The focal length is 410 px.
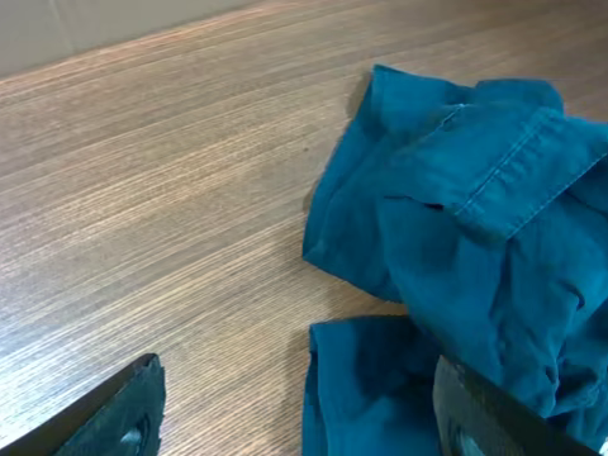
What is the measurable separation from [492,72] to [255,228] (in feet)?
1.06

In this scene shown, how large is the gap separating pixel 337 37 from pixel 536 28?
0.26 m

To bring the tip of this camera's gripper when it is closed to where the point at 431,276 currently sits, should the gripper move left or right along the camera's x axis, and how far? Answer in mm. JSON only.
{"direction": "right", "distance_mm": 85}

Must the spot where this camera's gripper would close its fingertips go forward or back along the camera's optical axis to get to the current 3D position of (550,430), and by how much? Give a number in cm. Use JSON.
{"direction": "back", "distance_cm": 3.4}

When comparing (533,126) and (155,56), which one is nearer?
(533,126)

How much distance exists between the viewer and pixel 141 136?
362mm

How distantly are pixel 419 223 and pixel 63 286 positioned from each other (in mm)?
265

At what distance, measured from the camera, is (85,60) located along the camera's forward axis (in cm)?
38.0

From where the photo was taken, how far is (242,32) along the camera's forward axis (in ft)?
1.38

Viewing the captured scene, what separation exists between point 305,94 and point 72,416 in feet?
1.25

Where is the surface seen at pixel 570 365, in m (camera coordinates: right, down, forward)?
(0.186, 0.096, 0.284)

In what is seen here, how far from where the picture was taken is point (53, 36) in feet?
1.17

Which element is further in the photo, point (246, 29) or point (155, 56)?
point (246, 29)

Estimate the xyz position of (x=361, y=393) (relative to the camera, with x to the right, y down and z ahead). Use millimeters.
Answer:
(43, 123, 305)

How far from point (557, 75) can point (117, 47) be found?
1.573 ft

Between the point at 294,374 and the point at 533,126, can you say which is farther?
the point at 294,374

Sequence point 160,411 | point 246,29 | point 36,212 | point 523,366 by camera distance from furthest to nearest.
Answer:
point 246,29, point 36,212, point 523,366, point 160,411

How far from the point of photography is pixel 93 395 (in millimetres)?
71

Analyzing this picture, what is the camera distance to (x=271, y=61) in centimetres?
41.4

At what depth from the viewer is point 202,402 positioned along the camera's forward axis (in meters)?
0.29

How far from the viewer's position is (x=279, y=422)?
298mm

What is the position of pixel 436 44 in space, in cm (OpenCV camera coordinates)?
(14.8, -20.5, 45.7)

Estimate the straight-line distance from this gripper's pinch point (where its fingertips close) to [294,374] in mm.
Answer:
229

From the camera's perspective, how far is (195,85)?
15.33 inches

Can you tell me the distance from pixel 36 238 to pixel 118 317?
0.09 metres

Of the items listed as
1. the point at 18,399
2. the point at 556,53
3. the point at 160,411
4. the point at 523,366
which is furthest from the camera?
the point at 556,53

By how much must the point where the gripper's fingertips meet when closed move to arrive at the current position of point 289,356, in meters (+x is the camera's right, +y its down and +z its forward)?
(-0.010, 0.065, 0.220)
